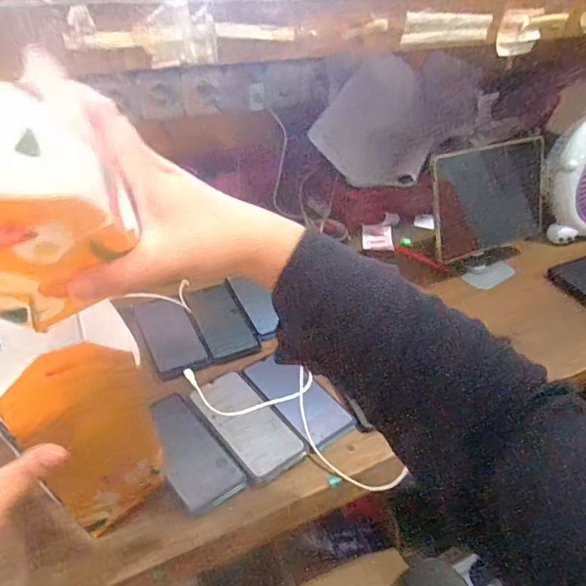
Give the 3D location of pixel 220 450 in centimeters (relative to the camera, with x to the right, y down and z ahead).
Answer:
(-8.5, 18.7, 53.7)

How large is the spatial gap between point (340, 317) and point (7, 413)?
0.28m

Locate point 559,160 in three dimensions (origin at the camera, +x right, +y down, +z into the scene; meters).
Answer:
(0.473, -0.229, 0.856)

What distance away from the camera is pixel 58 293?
0.918 feet

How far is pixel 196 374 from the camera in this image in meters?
0.63

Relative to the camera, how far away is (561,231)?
90.5cm

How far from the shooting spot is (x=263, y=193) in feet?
3.18

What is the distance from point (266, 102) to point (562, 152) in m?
0.53

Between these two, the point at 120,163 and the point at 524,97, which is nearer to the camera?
the point at 120,163

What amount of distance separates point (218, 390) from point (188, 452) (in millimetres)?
95

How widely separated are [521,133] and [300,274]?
0.59m

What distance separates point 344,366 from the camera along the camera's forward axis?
18.11 inches

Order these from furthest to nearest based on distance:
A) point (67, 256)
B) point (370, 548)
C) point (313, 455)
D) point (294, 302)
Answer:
point (370, 548) > point (313, 455) > point (294, 302) > point (67, 256)

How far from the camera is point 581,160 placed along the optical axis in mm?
832

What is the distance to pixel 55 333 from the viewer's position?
1.420 ft

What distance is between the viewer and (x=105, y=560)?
0.45 m

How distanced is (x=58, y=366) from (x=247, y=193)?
0.69 metres

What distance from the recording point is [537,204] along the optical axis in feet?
2.96

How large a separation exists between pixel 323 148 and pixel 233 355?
0.46 meters

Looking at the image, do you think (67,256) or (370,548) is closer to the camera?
(67,256)

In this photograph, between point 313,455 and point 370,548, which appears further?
point 370,548

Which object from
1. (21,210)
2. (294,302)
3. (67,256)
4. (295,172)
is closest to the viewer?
(21,210)

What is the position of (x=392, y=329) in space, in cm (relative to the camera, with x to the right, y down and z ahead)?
(9.3, 3.5, 43.5)
